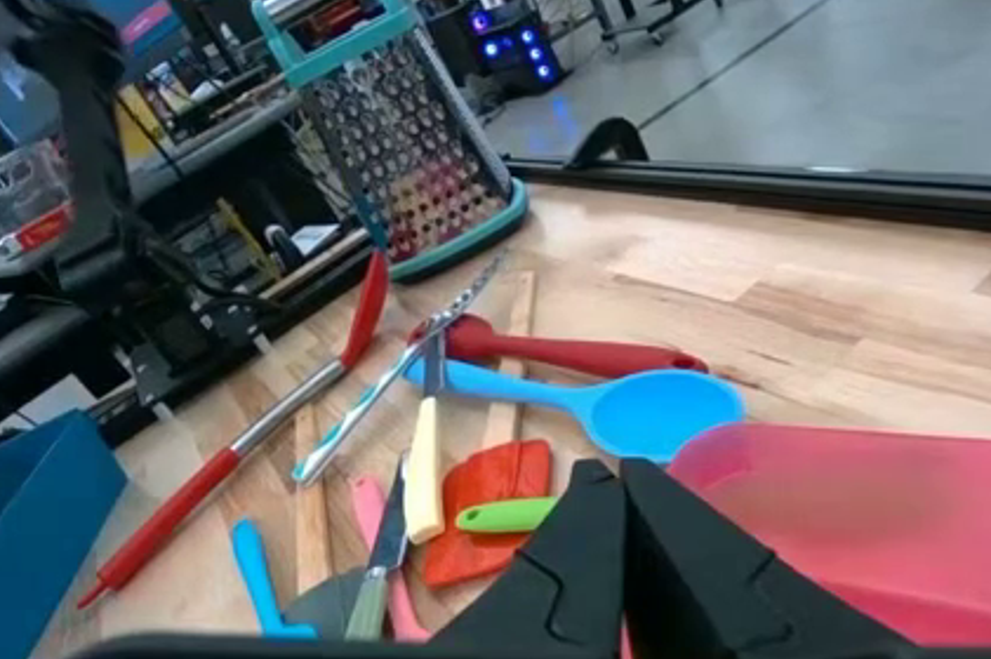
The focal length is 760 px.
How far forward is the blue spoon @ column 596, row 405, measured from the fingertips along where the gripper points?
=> 25.5 centimetres
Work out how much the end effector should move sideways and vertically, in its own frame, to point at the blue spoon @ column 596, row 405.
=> 1.3 centimetres to the right, 10.2 centimetres down
